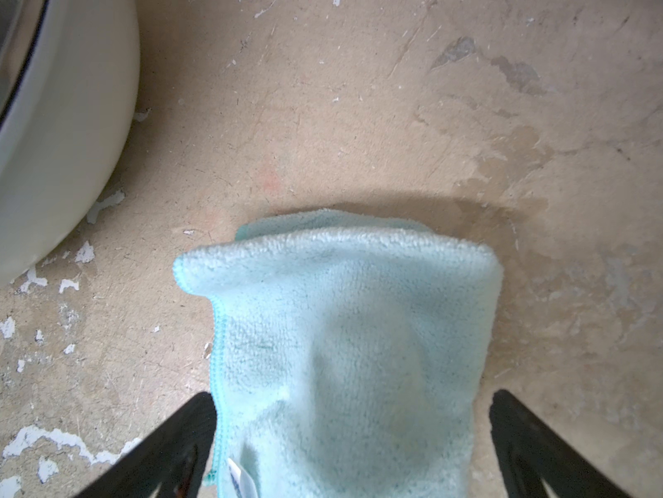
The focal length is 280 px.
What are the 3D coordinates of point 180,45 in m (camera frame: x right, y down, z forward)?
(-0.107, -0.136, 0.207)

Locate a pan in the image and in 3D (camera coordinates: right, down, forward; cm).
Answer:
(39,173), at (-11.9, -2.9, 12.2)

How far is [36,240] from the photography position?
14.8 centimetres

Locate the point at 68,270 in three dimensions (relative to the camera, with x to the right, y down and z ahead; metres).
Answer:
(-0.180, 0.014, 0.204)

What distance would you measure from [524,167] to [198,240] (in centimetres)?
20.0

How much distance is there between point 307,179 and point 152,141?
0.382ft

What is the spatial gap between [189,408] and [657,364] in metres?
0.204

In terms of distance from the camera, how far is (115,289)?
0.195 meters

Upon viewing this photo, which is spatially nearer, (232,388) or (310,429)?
(310,429)

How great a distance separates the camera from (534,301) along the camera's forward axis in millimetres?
140

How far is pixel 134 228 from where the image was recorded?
197mm

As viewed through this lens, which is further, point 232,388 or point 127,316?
point 127,316

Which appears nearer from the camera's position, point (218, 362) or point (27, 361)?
point (218, 362)

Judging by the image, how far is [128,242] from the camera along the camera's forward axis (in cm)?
19.7

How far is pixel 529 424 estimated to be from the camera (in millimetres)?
69

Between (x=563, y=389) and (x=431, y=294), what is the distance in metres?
0.087

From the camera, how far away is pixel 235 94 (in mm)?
192

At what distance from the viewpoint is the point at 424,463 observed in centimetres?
11.3

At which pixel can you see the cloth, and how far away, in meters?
(349, 323), 0.124 meters
